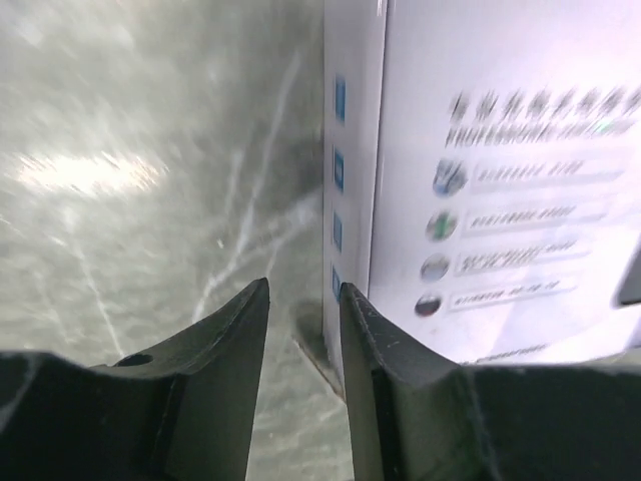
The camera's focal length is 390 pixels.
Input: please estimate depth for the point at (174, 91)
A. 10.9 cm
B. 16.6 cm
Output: B
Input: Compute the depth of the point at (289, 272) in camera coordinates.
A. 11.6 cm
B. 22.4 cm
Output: B
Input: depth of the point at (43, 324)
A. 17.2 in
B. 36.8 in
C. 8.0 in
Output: C
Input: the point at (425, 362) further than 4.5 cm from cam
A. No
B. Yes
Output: B
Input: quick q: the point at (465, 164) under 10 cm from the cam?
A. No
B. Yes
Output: A
